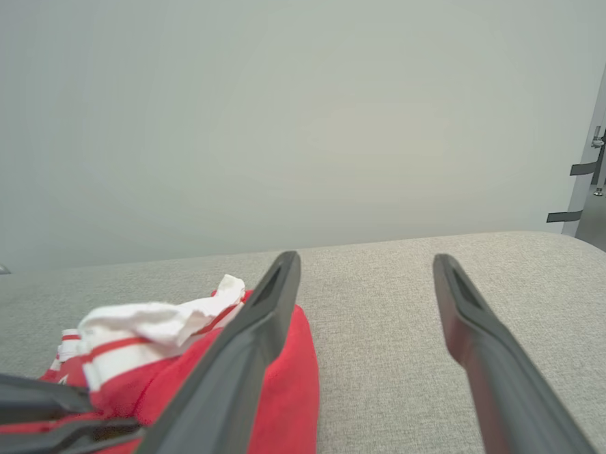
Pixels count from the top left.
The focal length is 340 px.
Depth estimate for the surface at (580,323), please. Reply in plain English.
The surface at (580,323) sits about 24.7 centimeters away.
What depth would a depth sensor at the camera report for the surface at (2,27)? Reply in plain English.
Around 55.0 centimeters.
Which of the surface at (326,417) or the surface at (546,63) is the shorter distance from the camera? Reply in plain English.
Should be the surface at (326,417).
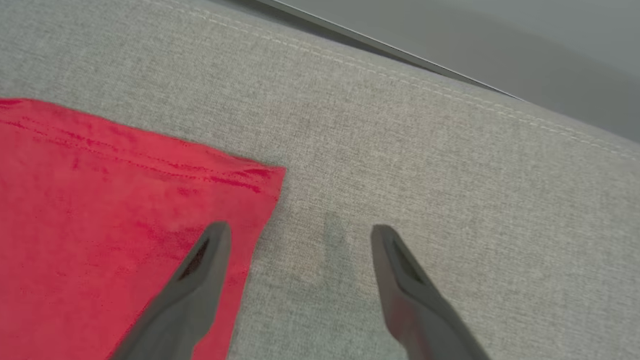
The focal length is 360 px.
Depth estimate for the surface at (30,232), please. Reply in plain English.
The surface at (30,232) sits about 15.0 centimeters away.
What depth would a depth sensor at the camera report for the surface at (166,9)? Reply in plain English.
Around 19.1 centimeters.
Which of the surface at (567,205) or the surface at (59,287) is the shorter distance from the camera? Reply in plain English.
Should be the surface at (59,287).
